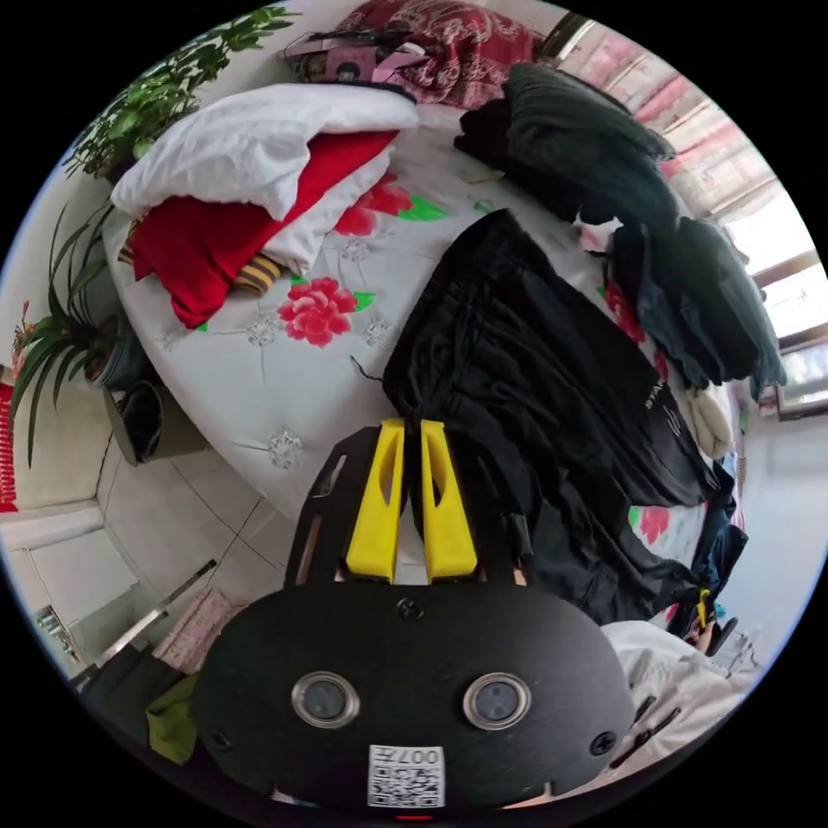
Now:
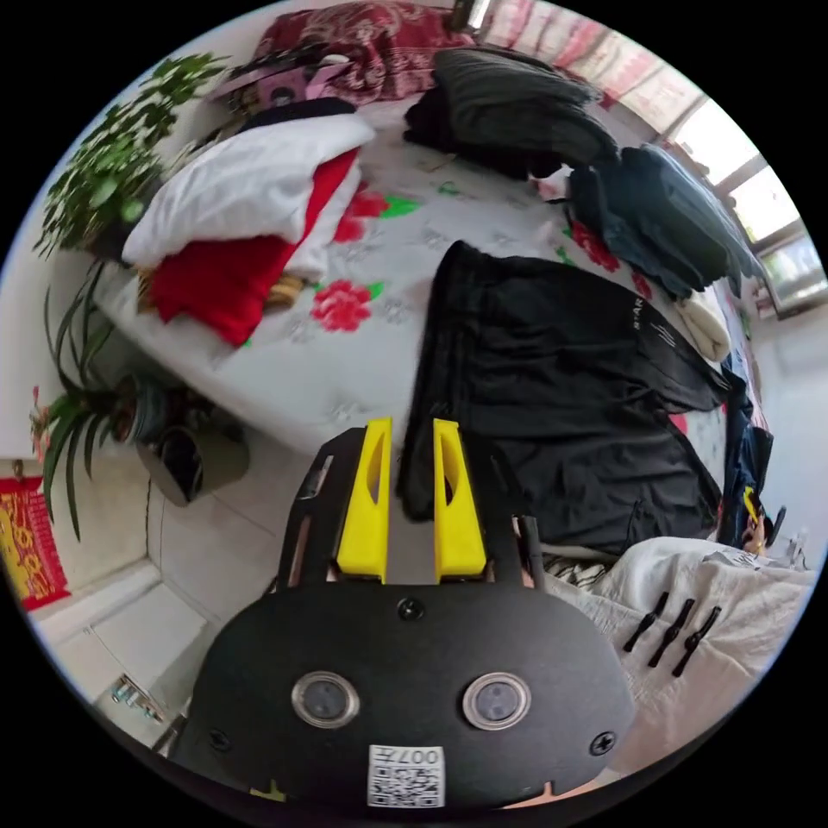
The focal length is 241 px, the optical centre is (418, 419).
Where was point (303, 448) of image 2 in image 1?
[236, 463]
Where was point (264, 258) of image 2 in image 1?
[241, 231]
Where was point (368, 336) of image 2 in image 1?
[337, 355]
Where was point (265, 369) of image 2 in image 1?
[212, 364]
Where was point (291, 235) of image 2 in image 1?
[274, 209]
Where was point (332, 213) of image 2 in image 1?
[340, 197]
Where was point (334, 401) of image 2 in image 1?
[275, 426]
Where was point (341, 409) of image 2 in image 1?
[284, 437]
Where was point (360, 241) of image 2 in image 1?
[364, 238]
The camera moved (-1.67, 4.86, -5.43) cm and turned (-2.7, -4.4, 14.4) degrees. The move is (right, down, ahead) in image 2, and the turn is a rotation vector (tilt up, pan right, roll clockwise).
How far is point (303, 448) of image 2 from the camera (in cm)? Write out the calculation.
In image 1: (236, 463)
Lens distortion: too large to triangulate
Depth by eye ~ 28.0 cm
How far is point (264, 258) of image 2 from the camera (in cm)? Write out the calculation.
In image 1: (241, 231)
Lens distortion: too large to triangulate
Depth by eye ~ 21.0 cm
